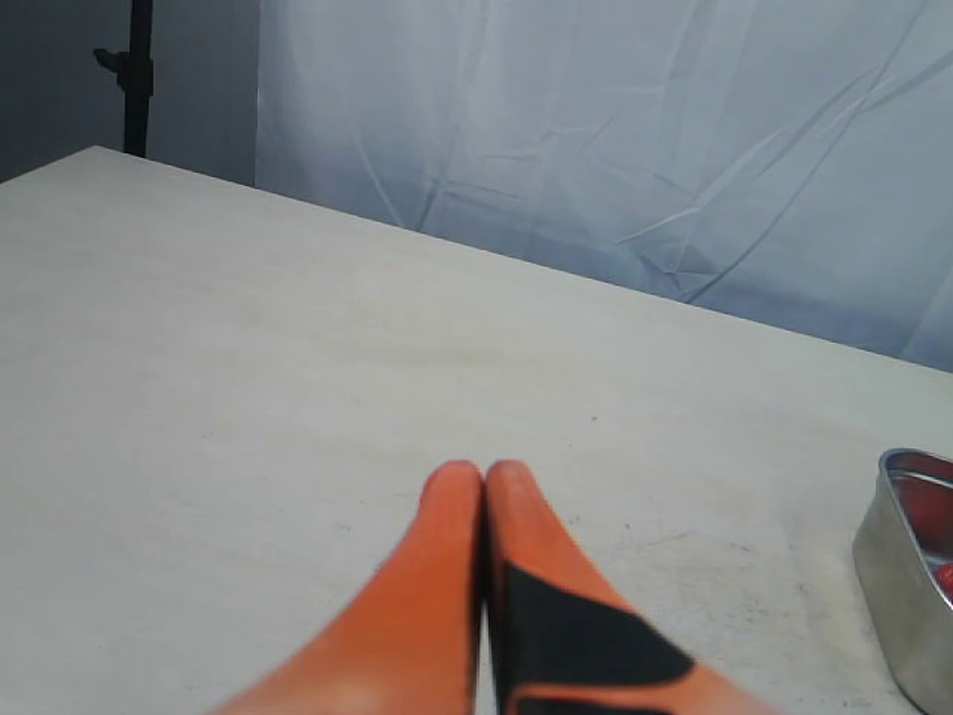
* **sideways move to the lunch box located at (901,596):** right 200 mm
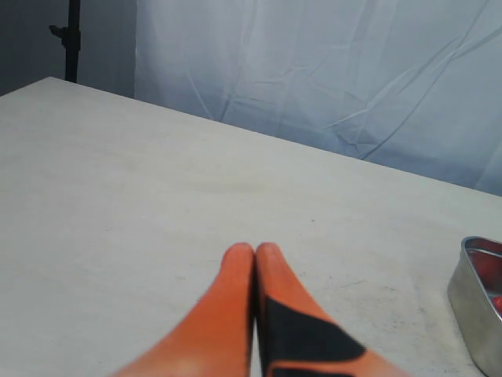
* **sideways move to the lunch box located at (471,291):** right 203 mm
